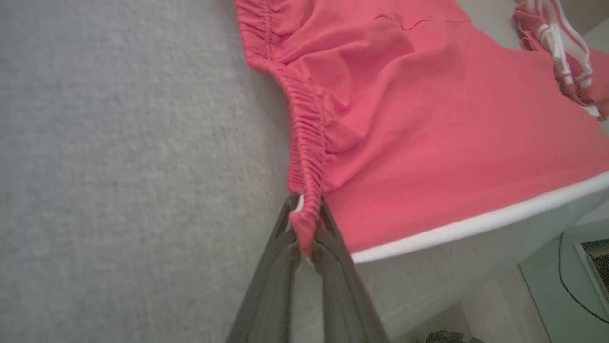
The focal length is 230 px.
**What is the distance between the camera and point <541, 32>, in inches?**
10.8 inches

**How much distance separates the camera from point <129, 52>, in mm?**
101 millimetres

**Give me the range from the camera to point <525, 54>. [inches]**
10.1 inches

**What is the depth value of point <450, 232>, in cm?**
14.3 centimetres

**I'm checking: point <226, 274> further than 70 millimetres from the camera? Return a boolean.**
true

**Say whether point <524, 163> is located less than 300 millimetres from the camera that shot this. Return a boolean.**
true

